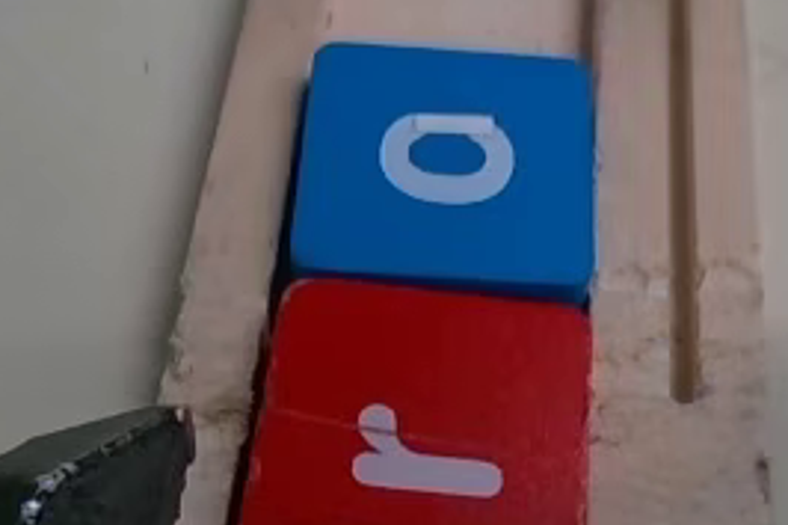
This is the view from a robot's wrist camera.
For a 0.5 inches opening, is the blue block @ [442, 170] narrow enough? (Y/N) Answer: N
